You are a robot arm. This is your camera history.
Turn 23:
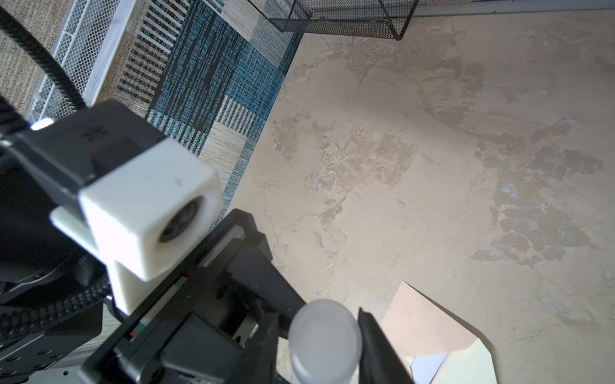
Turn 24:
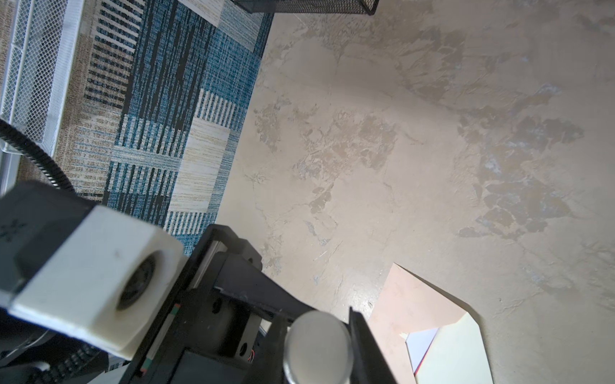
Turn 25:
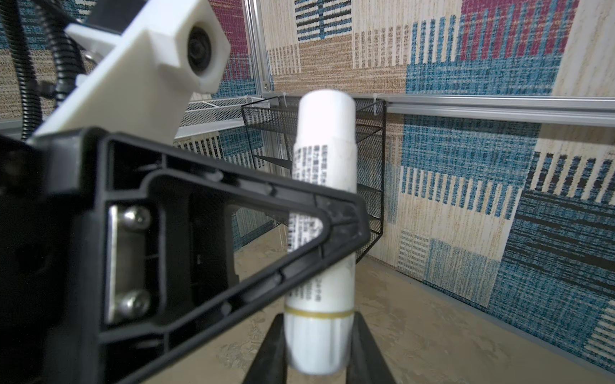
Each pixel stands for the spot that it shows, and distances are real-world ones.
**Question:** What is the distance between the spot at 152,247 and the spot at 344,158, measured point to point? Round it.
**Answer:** About 7 centimeters

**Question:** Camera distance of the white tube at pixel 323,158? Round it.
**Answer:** About 8 centimeters

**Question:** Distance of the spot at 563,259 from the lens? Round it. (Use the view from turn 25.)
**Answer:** About 38 centimeters

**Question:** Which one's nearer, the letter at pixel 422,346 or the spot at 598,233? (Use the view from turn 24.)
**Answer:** The spot at 598,233

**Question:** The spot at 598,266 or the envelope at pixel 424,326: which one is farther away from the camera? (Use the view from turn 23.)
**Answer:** The envelope at pixel 424,326

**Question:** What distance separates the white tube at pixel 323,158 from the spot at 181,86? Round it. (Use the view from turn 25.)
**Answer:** About 8 centimeters

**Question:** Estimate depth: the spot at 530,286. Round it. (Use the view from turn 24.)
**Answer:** About 28 centimeters

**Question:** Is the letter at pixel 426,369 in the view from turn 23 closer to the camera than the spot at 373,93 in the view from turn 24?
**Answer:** Yes

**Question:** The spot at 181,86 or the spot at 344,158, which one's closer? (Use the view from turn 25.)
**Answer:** The spot at 344,158

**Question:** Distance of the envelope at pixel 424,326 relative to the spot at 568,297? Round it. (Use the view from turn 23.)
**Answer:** About 17 centimeters

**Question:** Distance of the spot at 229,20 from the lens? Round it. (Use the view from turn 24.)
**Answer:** About 62 centimeters

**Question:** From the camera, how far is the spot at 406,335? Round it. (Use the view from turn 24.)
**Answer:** About 36 centimeters

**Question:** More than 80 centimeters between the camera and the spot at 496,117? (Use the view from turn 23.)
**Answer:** No

